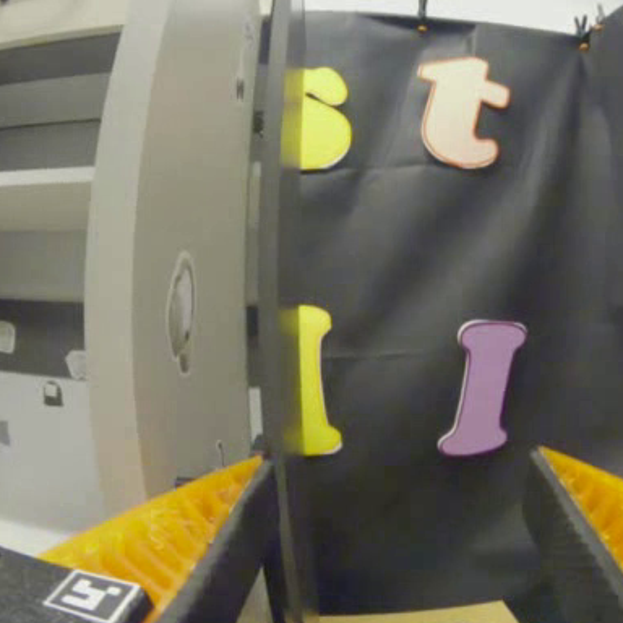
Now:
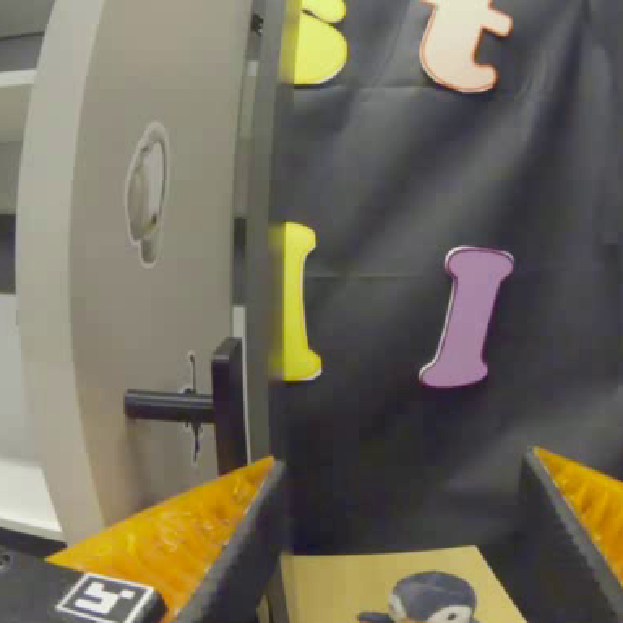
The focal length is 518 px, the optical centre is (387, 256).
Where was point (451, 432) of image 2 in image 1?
[473, 498]
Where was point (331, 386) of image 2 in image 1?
[353, 461]
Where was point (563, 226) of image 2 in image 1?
[574, 292]
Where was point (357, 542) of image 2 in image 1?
[382, 603]
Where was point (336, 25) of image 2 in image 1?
[339, 107]
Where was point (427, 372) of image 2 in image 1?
[446, 442]
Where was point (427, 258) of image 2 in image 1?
[441, 334]
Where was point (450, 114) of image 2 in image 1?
[455, 190]
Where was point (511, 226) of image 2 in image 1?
[522, 296]
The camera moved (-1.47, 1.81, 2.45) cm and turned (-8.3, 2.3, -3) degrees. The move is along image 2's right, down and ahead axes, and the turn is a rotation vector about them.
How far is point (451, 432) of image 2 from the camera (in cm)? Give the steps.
In image 1: (473, 498)
Lens distortion: too large to triangulate
Depth ≈ 93.2 cm
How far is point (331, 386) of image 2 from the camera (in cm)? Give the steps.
In image 1: (353, 461)
Lens distortion: too large to triangulate
Depth ≈ 88.8 cm
